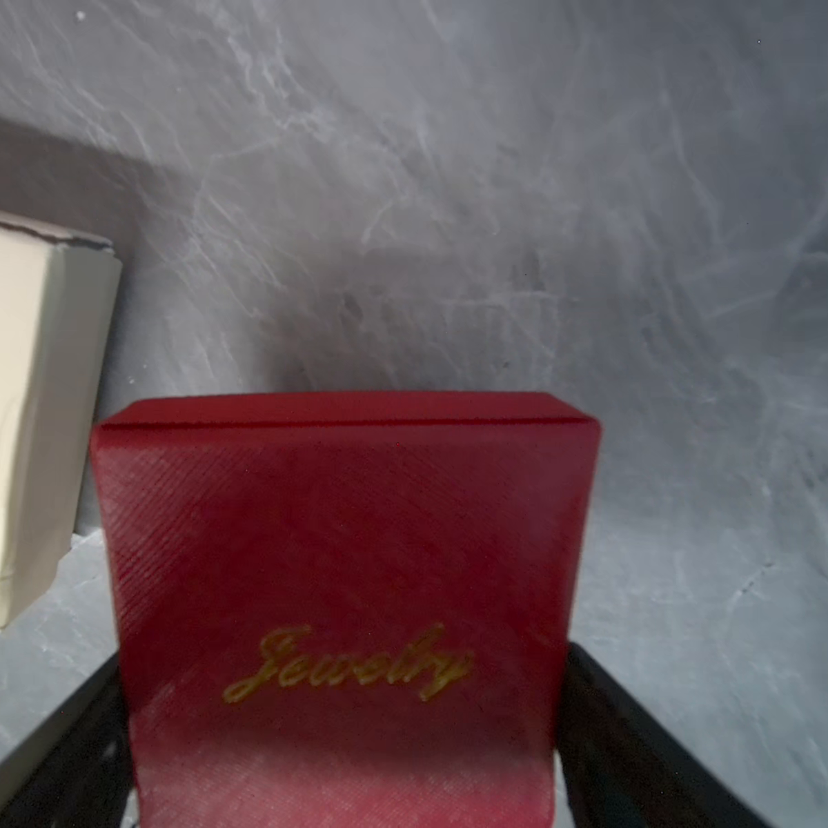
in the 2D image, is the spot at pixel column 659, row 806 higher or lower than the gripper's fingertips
lower

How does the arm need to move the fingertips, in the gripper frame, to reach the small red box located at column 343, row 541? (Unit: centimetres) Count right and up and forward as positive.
[-0.2, 3.5, -0.4]

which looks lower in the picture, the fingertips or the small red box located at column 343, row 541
the fingertips

